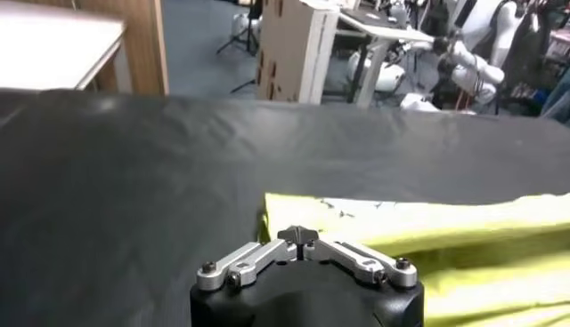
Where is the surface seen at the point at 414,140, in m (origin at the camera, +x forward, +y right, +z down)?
(0.561, 0.248, -0.046)

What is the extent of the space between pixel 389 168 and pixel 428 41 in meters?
1.231

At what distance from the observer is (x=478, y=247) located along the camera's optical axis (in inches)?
12.28

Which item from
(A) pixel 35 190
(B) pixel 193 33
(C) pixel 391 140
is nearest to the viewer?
(A) pixel 35 190

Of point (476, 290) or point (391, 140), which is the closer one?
point (476, 290)

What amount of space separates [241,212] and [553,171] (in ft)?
1.983

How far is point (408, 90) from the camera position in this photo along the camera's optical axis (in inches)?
123.37

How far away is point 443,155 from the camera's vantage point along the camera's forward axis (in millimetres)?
536

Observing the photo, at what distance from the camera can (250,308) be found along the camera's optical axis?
0.137 meters

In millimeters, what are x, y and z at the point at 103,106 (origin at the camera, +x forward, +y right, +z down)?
(483, -303, -97)

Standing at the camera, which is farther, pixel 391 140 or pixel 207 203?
pixel 391 140

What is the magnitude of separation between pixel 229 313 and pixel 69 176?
1.055 feet

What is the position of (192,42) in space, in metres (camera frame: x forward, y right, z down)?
(3.285, -1.046, -1.382)

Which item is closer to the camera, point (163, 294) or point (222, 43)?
point (163, 294)

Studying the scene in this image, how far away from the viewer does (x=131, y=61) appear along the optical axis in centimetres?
102.8

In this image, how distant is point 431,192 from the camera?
44.1cm

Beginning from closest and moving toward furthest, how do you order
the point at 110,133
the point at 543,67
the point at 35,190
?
the point at 35,190 < the point at 110,133 < the point at 543,67

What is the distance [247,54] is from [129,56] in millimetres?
2407

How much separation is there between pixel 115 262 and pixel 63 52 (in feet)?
2.029

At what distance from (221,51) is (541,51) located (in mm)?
3123

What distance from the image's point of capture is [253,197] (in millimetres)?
371

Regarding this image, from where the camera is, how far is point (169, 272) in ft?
0.900

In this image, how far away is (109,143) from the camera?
411mm
